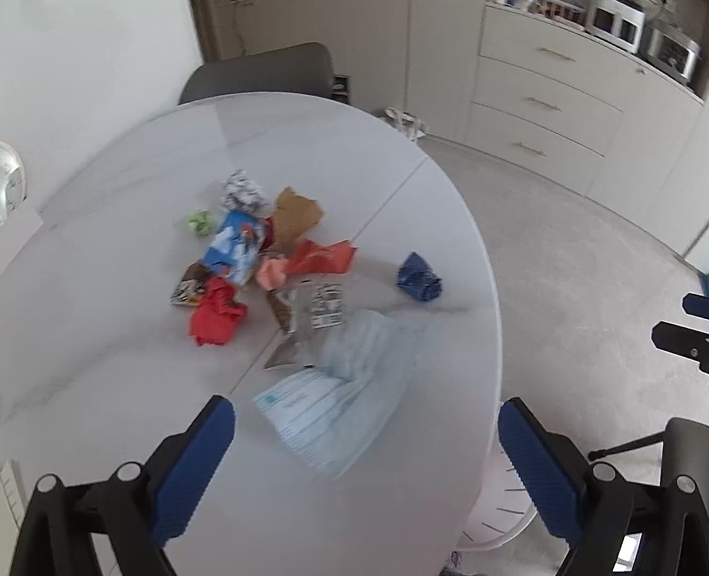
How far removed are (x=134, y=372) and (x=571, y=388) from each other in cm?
125.6

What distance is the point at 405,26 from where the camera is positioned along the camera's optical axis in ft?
4.58

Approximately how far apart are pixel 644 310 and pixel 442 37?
5.539ft

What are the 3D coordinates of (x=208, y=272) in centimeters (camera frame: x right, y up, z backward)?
(-17.0, 2.0, -36.6)

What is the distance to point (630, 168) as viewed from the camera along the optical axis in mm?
1246

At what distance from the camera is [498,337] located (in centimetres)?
31.8

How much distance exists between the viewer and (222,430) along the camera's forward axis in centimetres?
9.7

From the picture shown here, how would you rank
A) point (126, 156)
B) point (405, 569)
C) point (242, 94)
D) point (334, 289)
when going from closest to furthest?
point (405, 569)
point (334, 289)
point (126, 156)
point (242, 94)

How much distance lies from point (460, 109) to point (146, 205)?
1726 mm

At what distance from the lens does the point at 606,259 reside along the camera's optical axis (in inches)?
52.25

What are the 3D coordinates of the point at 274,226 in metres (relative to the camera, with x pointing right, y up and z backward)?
(-0.084, 0.065, -0.344)

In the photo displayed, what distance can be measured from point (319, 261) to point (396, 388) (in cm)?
15.2

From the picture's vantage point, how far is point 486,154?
5.928 ft

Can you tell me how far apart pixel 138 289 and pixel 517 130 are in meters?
1.86

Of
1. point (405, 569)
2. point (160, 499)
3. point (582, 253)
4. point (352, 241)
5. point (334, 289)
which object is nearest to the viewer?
point (160, 499)

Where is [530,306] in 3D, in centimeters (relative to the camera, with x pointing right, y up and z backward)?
(68.9, -6.1, -119.6)

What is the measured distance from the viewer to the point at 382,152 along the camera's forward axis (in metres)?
0.52

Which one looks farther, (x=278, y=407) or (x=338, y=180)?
(x=338, y=180)

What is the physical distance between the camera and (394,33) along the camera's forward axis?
1461mm

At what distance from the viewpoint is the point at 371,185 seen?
0.46 metres

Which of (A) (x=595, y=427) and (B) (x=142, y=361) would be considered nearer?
(B) (x=142, y=361)

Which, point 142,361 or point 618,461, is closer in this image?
point 142,361

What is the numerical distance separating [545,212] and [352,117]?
134.3 centimetres
